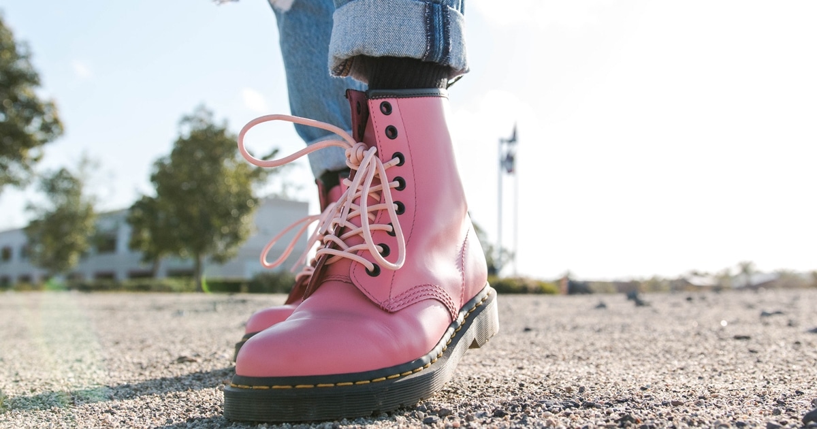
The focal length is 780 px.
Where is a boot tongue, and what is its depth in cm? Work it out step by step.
Pixel: (355, 240)
Opposite edges: (310, 293), (364, 92)
Apparent size = √((364 - 310)² + (293 - 92)²) = 208 px
Physical size ≈ 14.9 cm
Distance from the camera = focal length · physical size / apparent size = 780 · 14.9 / 208 = 55.9 cm
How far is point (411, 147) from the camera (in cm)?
56.9
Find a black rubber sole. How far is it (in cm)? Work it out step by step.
Pixel: (366, 383)
Opposite edges: (226, 417), (498, 328)
Apparent size = √((498 - 226)² + (417 - 328)²) = 286 px
Physical size ≈ 17.5 cm
Distance from the camera = focal length · physical size / apparent size = 780 · 17.5 / 286 = 47.7 cm
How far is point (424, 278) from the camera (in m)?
0.55
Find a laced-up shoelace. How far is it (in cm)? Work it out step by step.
Pixel: (344, 204)
Opposite edges: (280, 114), (389, 268)
Apparent size = √((389 - 280)² + (268 - 114)²) = 189 px
Physical size ≈ 13.5 cm
Distance from the camera = focal length · physical size / apparent size = 780 · 13.5 / 189 = 55.7 cm
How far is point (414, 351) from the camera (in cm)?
50.9
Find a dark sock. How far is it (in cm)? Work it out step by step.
Pixel: (403, 73)
Opposite edges: (355, 60), (448, 77)
Apparent size = √((448 - 355)² + (77 - 60)²) = 95 px
Physical size ≈ 6.8 cm
Distance from the camera = focal length · physical size / apparent size = 780 · 6.8 / 95 = 55.8 cm
